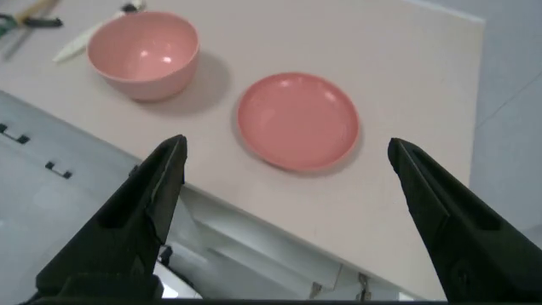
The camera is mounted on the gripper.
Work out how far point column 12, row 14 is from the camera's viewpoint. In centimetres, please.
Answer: Roughly 47.8 centimetres.
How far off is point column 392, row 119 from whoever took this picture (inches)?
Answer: Roughly 17.5 inches.
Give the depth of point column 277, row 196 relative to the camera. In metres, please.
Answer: Roughly 0.349 metres.
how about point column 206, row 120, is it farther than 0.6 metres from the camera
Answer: No.
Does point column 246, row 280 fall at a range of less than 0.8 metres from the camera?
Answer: No.
